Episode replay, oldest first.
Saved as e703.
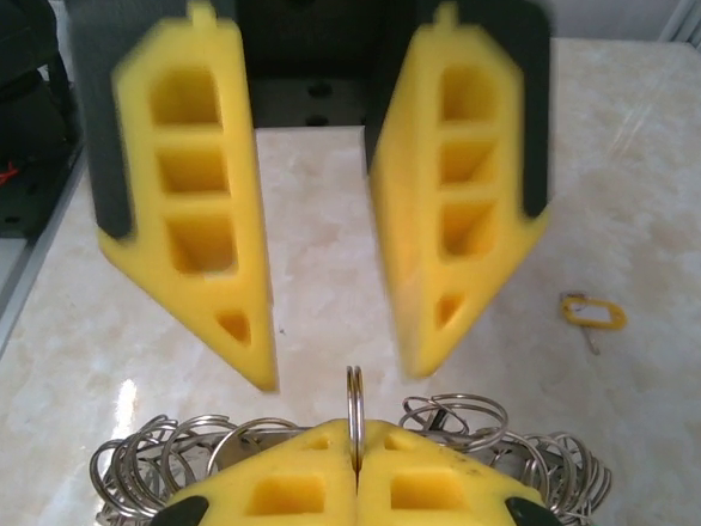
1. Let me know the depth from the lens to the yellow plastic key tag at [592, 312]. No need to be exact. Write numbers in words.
Thirty-four centimetres
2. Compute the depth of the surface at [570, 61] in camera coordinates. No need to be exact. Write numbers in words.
Fifty-eight centimetres
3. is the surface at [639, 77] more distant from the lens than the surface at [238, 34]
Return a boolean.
True
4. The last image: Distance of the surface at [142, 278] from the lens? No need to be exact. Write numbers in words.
Eight centimetres
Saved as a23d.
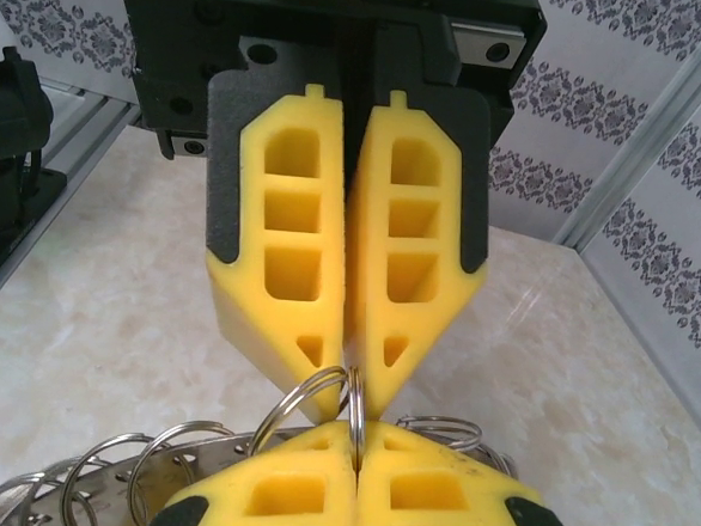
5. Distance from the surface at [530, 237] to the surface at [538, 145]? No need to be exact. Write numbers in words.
Fifteen centimetres
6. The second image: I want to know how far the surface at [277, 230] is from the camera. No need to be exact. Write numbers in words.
Ten centimetres
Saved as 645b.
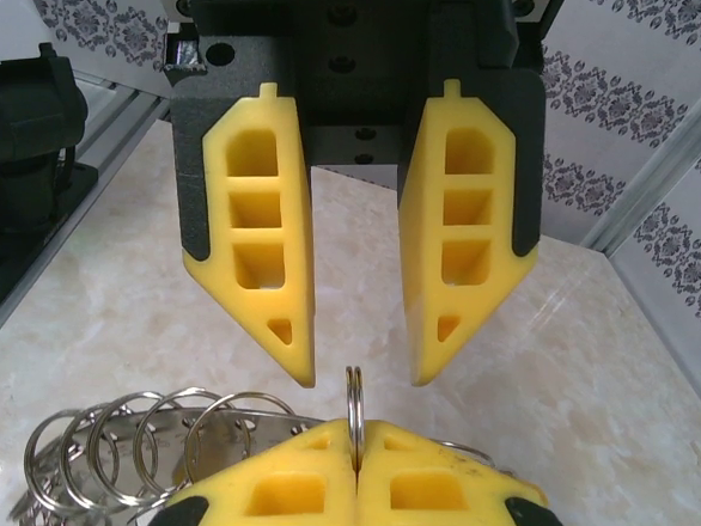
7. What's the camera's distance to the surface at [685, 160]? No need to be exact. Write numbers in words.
Seventy centimetres
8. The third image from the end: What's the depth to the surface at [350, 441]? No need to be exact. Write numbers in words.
Eight centimetres
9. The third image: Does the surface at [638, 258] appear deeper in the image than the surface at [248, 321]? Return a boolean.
True
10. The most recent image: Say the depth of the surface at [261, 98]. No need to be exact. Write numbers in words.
Ten centimetres
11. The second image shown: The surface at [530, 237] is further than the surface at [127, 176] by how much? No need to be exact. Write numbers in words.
Twenty-four centimetres
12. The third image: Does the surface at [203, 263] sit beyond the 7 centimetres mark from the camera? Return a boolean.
True
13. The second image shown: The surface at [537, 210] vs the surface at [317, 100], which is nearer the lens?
The surface at [317, 100]
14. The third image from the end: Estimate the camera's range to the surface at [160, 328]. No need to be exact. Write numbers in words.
Thirty-two centimetres
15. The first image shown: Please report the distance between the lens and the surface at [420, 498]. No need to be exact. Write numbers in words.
Seven centimetres
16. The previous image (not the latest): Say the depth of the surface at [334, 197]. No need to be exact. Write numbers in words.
Nine centimetres
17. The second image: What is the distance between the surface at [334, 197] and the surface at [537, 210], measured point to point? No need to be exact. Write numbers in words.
Seventy-nine centimetres
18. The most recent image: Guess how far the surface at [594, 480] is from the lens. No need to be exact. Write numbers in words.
Forty centimetres
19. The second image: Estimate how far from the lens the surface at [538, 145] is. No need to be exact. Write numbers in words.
Seventy-three centimetres
